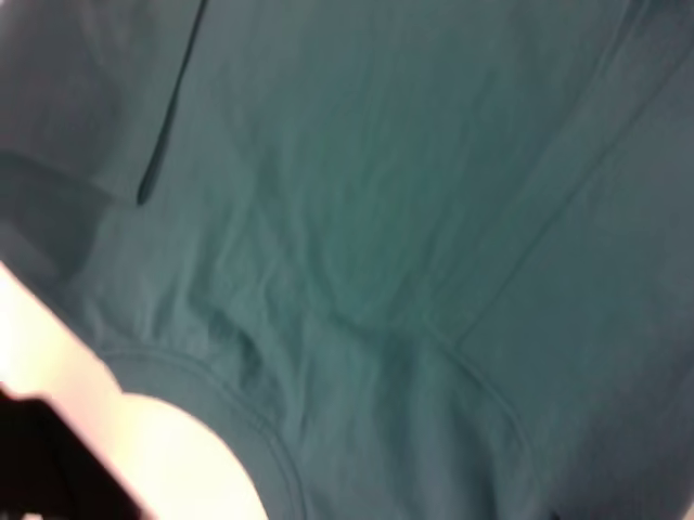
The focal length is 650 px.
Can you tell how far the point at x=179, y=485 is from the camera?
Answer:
The point at x=179, y=485 appears at a camera distance of 388 mm.
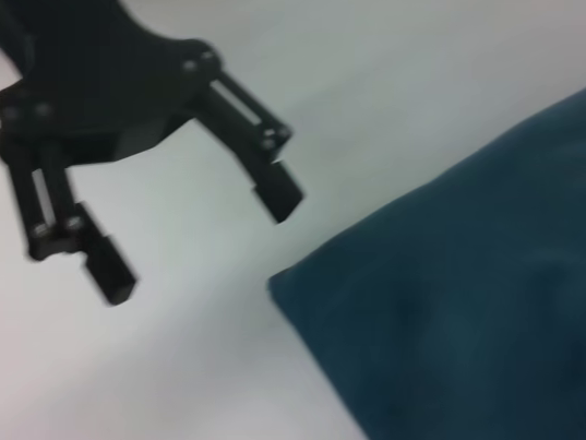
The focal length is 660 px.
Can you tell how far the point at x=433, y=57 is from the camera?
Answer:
The point at x=433, y=57 appears at a camera distance of 454 mm.
